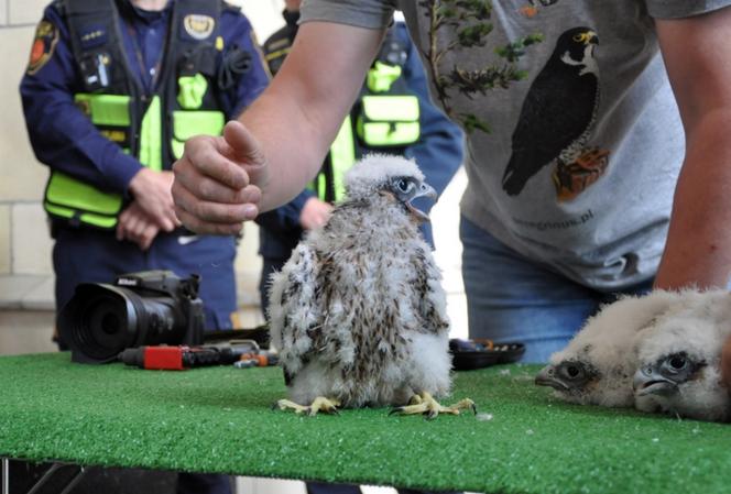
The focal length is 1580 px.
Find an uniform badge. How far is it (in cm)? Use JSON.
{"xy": [42, 46], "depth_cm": 247.8}
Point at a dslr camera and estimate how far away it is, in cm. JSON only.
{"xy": [131, 315], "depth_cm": 177.1}
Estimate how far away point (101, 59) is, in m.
2.41
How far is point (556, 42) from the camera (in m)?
1.58
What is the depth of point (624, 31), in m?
1.55
